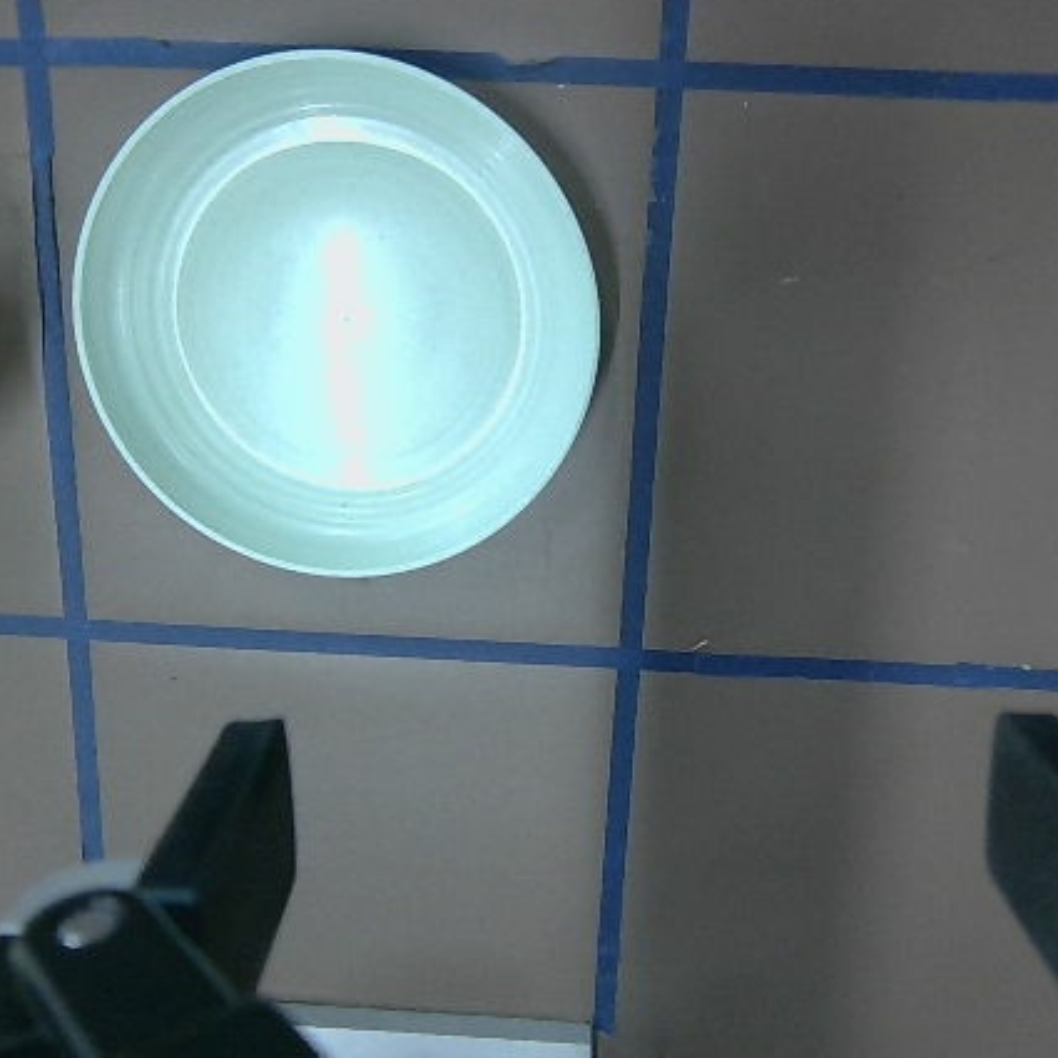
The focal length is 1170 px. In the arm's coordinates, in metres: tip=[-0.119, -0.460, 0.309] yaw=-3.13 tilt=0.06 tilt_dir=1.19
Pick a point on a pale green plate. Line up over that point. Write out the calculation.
Pale green plate: at (337, 312)
Spot straight below the gripper: (620, 350)
Offset right in the image: about -0.109 m
Offset up in the image: about 0.016 m
Image right, in the arm's axes = (cos(yaw), sin(yaw)) = (cos(-3.13), sin(-3.13)) = (-1.000, -0.012)
Image up, in the arm's axes = (-sin(yaw), cos(yaw)) = (0.012, -1.000)
Move = offset right * image right + offset up * image up = -0.109 * (-1.000, -0.012) + 0.016 * (0.012, -1.000) = (0.109, -0.015) m
Goal = tip + move = (-0.119, -0.460) + (0.109, -0.015) = (-0.010, -0.475) m
Length of the move = sqrt(0.109^2 + (-0.015)^2) = 0.110 m
Lined up before the move (within 0.02 m)? 0.110 >= 0.02, so no
